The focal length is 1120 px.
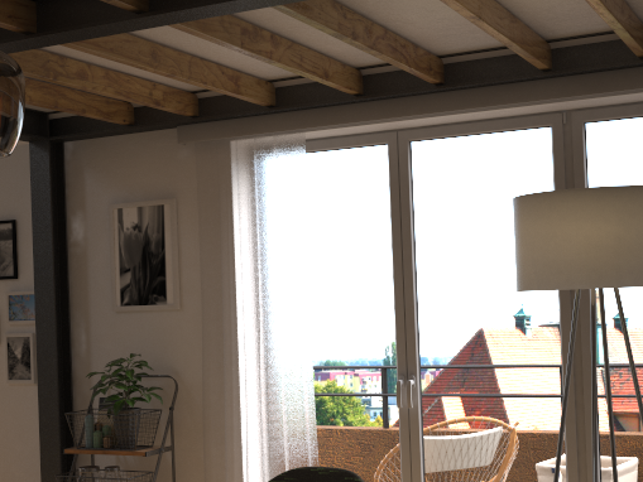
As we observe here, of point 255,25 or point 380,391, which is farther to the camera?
point 380,391

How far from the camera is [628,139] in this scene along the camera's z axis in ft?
16.7

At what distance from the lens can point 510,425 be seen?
17.3 feet

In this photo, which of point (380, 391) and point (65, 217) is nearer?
point (380, 391)

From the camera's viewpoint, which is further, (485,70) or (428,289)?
(428,289)

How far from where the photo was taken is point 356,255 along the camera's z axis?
18.4 feet

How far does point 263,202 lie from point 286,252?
10.9 inches

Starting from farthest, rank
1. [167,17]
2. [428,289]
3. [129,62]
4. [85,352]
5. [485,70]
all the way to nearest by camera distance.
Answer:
[85,352] → [428,289] → [485,70] → [129,62] → [167,17]

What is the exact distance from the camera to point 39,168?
5.94 meters

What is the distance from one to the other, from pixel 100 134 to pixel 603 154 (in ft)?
8.26

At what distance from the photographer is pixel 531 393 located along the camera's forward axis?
5228mm

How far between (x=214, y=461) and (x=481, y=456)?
4.34 ft

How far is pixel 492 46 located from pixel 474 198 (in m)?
0.79

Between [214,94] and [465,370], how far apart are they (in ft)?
5.99

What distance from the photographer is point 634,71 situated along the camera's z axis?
4.77 meters

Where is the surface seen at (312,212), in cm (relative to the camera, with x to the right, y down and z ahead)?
(-5, -14, 571)

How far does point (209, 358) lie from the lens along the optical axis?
5600 millimetres

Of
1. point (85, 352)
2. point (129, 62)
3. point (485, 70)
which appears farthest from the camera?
point (85, 352)

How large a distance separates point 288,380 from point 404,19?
6.24 ft

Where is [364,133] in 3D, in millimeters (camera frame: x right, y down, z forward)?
(210, -534, 5604)

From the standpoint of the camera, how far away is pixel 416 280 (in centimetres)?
547

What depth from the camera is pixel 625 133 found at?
16.7ft

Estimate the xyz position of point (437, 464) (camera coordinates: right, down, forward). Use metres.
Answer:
(0.56, 1.08, 5.40)
